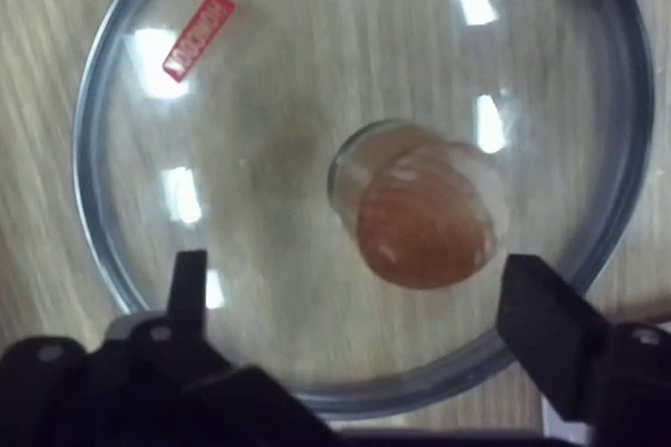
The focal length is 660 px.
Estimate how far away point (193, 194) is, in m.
0.21
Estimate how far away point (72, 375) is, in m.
0.11
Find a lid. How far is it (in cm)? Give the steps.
Location: (340, 4)
Edges: (75, 147), (647, 147)
Span in the image = 647 - 75 = 572 px
True span ≈ 18.3 cm
Distance = focal length × true span / span in the image = 660 × 18.3 / 572 = 21.1 cm
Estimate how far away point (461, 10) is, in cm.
20.0
